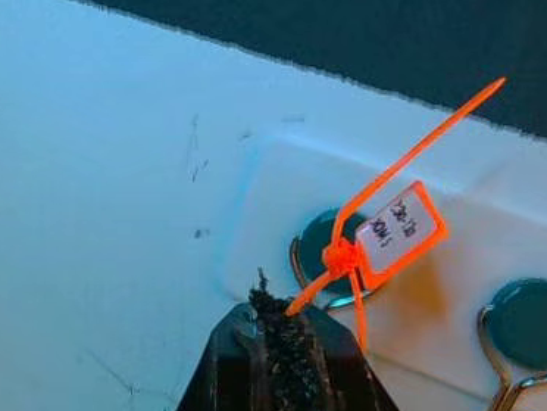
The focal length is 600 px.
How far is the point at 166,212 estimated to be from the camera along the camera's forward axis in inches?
5.48

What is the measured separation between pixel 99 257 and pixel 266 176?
0.045 m

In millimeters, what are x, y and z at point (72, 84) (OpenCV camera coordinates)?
(-50, -30, 147)

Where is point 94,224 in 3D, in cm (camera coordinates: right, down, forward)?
(-4.4, 0.5, 14.2)

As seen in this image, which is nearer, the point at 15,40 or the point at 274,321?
the point at 274,321

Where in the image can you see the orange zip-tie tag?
[394, 226]

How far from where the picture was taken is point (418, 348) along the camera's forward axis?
0.128 m

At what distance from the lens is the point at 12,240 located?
0.147 metres

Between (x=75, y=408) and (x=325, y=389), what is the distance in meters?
0.086

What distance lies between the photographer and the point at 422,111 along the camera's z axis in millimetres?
134

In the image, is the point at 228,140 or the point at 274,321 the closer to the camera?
the point at 274,321

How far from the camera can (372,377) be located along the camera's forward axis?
85mm

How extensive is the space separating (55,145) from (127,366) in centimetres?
5.8

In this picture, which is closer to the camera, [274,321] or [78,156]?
[274,321]

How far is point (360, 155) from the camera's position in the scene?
13.4cm

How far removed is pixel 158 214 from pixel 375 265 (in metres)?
0.054

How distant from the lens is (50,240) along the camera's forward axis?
5.69 inches

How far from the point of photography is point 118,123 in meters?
0.144
